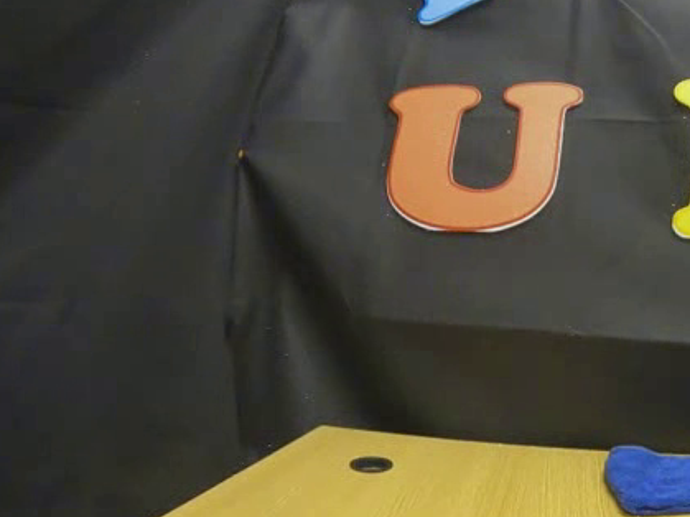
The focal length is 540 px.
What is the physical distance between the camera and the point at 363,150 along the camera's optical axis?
0.912m

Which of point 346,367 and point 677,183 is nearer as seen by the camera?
point 677,183

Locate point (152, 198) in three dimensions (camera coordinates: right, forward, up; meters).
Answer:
(-0.325, 0.833, 0.125)

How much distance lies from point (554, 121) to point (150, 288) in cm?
69.8

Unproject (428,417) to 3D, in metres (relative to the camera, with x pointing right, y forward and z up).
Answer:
(0.123, 0.762, -0.274)

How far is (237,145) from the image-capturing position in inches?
38.23

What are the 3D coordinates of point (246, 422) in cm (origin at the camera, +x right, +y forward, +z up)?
(-19.1, 90.0, -31.5)

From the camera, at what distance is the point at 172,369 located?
82.8cm

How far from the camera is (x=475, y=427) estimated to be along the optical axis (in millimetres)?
724

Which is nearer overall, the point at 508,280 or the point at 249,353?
the point at 508,280

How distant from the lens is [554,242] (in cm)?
71.8

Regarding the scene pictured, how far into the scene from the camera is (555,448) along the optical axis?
2.128ft

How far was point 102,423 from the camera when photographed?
2.367 ft

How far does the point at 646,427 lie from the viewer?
59.8 centimetres

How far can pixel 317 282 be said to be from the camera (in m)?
0.887

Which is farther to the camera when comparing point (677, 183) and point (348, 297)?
point (348, 297)

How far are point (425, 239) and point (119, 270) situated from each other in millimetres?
486

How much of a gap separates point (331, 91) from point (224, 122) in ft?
0.669

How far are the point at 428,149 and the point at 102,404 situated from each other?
0.683 m

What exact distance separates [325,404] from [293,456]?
211 mm

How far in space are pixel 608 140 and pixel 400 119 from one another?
1.174 feet
